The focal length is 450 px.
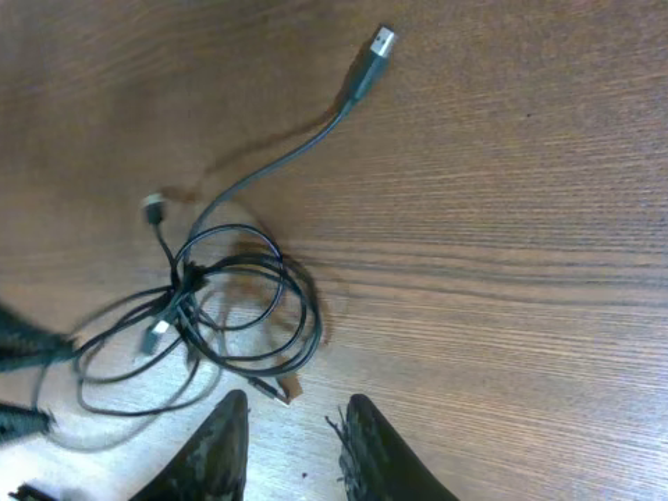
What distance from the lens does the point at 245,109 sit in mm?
300

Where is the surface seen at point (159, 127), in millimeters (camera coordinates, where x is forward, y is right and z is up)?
(340, -136, 95)

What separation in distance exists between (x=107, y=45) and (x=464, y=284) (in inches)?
12.83

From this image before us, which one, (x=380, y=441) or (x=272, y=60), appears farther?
(x=272, y=60)

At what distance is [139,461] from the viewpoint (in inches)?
18.06

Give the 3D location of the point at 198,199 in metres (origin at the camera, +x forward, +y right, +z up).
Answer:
(0.338, -0.104, 0.039)

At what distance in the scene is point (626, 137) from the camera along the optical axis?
20.9 cm

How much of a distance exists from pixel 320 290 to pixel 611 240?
165mm

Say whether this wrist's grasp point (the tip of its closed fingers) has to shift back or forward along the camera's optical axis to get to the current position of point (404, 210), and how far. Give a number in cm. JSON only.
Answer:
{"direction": "forward", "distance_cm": 17.0}

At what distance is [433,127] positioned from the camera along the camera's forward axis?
0.25 meters

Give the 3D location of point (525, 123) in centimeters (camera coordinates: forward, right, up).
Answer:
(22.6, 9.3, 6.2)

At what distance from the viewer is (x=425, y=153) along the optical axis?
0.25 m

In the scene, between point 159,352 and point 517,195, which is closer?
point 517,195

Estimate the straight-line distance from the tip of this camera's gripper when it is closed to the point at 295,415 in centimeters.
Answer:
26.2

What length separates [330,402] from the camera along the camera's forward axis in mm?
321

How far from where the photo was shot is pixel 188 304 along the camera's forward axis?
360mm

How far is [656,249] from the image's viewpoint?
0.21m

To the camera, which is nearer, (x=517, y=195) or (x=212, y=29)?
(x=517, y=195)

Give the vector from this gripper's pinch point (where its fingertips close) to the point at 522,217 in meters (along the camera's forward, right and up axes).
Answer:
(0.142, 0.103, 0.051)

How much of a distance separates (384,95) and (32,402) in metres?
0.58

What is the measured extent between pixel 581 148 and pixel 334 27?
14.6 centimetres

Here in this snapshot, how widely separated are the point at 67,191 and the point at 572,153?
417 millimetres

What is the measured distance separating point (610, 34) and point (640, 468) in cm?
20.9

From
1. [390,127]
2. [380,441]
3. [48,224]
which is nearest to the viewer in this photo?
[380,441]

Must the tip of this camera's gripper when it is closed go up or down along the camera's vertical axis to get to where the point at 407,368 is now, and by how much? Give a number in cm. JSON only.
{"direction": "down", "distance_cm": 3.9}

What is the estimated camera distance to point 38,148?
0.42 metres

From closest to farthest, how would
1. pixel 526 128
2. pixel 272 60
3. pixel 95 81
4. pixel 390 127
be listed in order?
pixel 526 128 < pixel 390 127 < pixel 272 60 < pixel 95 81
